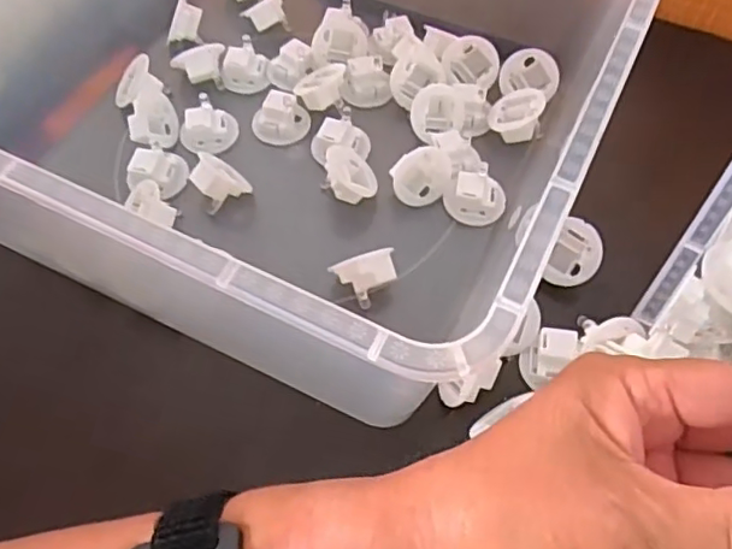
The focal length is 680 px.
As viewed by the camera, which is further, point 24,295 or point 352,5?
point 352,5

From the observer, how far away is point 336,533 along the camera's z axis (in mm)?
192

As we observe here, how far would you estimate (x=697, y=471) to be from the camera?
0.214 meters

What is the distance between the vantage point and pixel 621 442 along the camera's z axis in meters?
0.194

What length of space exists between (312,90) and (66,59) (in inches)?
6.69

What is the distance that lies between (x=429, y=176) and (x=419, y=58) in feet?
0.268

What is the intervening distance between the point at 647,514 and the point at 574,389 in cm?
4.1

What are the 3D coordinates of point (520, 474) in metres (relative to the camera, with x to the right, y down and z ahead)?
(0.043, 0.055, 0.187)

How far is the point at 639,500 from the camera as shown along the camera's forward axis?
0.178 meters

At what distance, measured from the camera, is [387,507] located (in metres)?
0.193

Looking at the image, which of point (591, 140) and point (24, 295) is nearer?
point (591, 140)

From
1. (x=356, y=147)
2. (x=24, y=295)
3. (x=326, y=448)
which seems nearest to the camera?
(x=326, y=448)

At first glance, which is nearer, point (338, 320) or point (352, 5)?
point (338, 320)

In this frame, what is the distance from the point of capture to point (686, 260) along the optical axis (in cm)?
26.4

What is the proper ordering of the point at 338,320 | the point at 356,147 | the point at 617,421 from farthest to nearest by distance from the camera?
the point at 356,147 > the point at 617,421 > the point at 338,320

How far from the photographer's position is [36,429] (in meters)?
0.311

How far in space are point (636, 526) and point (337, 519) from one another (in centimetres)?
8.0

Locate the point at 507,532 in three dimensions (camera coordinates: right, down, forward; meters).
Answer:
(0.037, 0.068, 0.180)

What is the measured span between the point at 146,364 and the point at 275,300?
176 millimetres

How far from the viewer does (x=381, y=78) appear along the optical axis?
40.0 cm

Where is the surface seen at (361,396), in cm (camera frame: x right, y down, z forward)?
(-0.2, 5.5, 30.6)

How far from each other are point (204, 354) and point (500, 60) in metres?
0.237

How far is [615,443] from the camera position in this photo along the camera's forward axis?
19.4 centimetres
